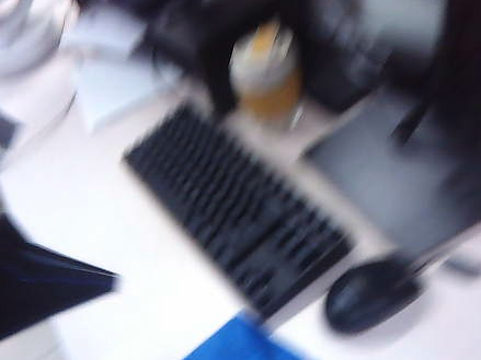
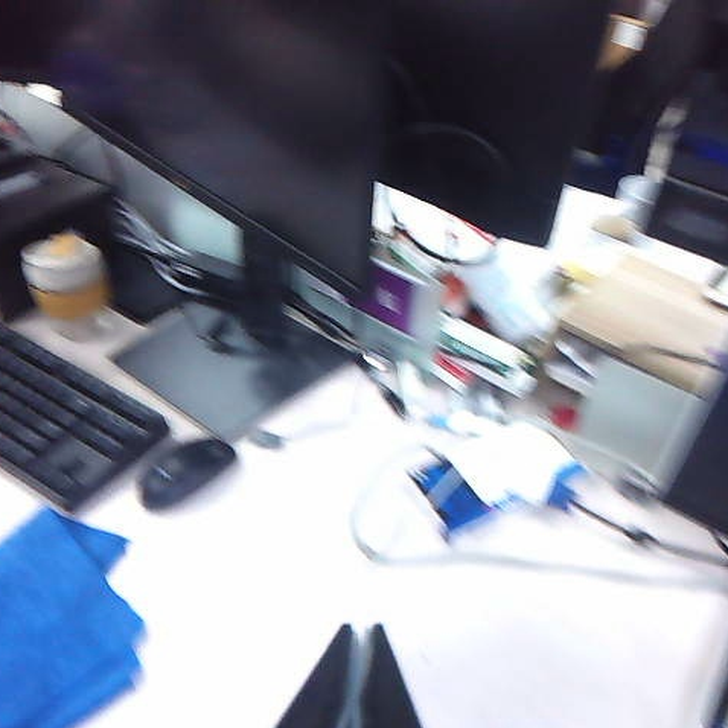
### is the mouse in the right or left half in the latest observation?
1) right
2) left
2

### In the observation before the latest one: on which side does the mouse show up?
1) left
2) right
2

